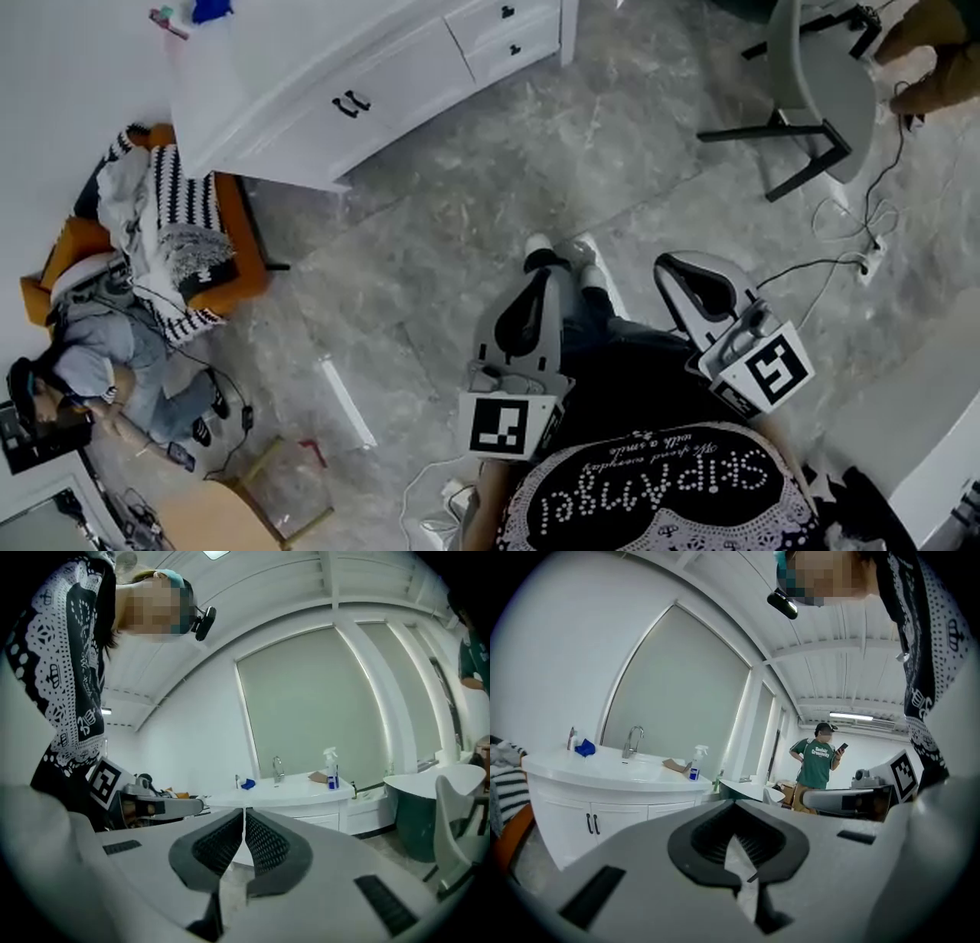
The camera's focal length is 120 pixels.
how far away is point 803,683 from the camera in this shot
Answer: 2.33 m
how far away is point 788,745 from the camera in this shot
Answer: 3.30 m
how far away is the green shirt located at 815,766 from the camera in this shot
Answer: 1.27 m
